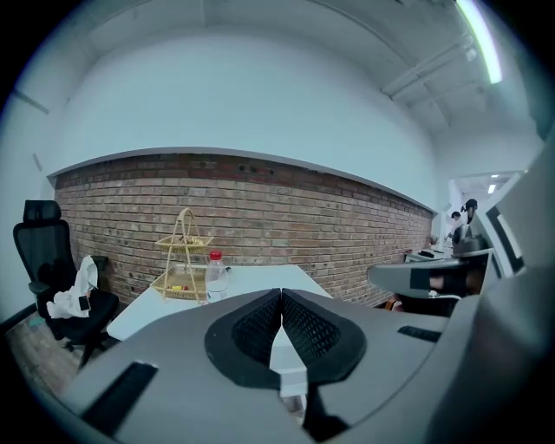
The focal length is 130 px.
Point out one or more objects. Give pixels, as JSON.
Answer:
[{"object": "chair", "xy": [48, 270]}]

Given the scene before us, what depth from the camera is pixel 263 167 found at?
79.1cm

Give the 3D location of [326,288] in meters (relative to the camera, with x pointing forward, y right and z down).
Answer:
(0.990, 0.389, 0.526)

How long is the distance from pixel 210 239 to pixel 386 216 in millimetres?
1521

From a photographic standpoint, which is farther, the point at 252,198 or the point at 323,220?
the point at 323,220

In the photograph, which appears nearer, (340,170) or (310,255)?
(340,170)

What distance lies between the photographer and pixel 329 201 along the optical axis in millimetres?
930

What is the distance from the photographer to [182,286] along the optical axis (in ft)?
1.401

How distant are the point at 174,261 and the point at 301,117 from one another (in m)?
1.224

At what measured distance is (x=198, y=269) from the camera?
62.0 cm

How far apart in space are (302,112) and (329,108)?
25.6 centimetres

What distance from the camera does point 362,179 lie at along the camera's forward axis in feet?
2.835

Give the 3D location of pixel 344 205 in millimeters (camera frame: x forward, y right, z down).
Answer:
(971, 517, -150)

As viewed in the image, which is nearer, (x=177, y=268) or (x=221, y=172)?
(x=177, y=268)

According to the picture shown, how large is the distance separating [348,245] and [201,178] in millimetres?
1178

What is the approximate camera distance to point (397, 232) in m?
1.211

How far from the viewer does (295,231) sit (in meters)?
0.878

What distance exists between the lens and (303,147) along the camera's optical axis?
71.5 cm
